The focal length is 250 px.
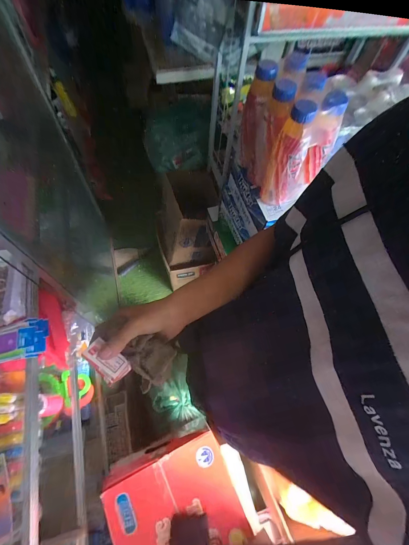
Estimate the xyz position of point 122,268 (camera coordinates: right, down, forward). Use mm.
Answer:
(-498, -25, 1509)

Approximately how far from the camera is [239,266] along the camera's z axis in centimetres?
40.0

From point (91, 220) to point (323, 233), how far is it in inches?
51.64

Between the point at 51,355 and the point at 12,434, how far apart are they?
18.3 centimetres

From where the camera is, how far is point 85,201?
120.5 centimetres

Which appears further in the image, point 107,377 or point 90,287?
point 90,287

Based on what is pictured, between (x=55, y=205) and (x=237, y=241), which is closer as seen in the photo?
(x=237, y=241)

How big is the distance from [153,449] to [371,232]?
2.476ft

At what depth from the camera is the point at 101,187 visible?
114.6cm

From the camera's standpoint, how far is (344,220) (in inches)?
9.27

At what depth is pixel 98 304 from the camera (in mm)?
1371

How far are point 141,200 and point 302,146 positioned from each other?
3.354ft

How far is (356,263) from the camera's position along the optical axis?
219 mm

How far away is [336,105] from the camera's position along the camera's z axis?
16.53 inches

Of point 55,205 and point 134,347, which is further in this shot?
point 55,205

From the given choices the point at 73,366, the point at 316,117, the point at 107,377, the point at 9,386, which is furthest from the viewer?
the point at 73,366

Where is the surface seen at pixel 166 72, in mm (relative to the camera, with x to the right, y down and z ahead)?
(-131, -690, 857)

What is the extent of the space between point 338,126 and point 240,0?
623mm

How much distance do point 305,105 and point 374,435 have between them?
0.47 m

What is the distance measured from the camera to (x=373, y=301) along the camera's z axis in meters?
0.20

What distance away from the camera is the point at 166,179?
1.22m

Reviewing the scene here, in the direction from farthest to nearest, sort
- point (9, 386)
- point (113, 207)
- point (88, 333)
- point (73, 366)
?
point (113, 207), point (88, 333), point (73, 366), point (9, 386)

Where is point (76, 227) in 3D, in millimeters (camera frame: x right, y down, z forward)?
(-672, -236, 1312)
